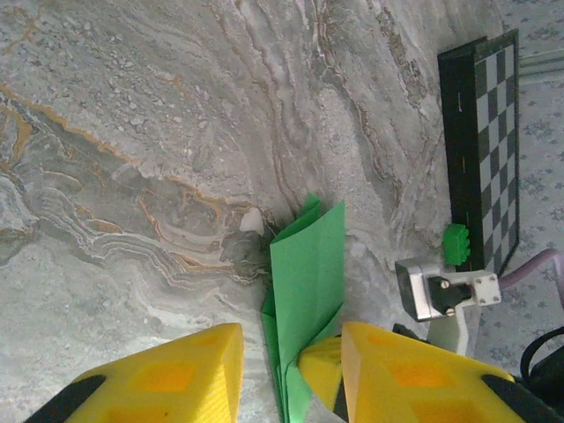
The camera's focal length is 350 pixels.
Pixel <380, 80>: how much farther than pixel <159, 97>?
about 145 millimeters
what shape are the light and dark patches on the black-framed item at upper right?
squares
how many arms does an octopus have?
An octopus has eight arms.
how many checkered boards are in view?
one
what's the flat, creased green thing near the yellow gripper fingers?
a folded sheet of paper
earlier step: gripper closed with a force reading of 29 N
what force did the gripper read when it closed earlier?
29 N
Tell me the distance from the viewpoint to the folded paper at <306, 273>.
about 259 millimeters
